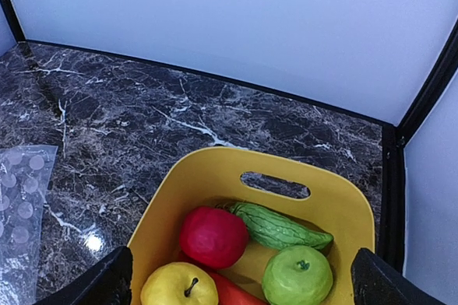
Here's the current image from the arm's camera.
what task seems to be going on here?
picking or placing toy produce in a bin
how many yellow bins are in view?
there's one yellow bin.
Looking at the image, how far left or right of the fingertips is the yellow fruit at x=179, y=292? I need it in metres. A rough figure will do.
0.06 meters left.
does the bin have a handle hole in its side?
yes, it does
